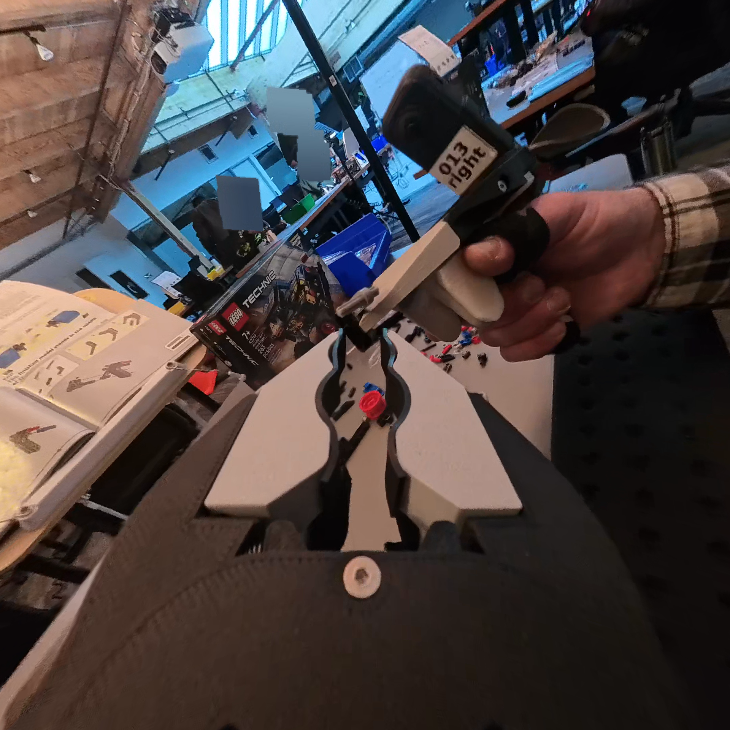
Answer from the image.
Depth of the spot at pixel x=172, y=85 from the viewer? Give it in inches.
155 in.

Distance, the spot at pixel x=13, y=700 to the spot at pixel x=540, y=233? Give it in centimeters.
79 cm.

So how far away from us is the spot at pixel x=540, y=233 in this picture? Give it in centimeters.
15 cm.

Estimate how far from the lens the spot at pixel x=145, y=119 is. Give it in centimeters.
434 cm.

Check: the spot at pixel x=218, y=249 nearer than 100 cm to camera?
Nope.

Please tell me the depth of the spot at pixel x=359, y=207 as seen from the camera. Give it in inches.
126 in.

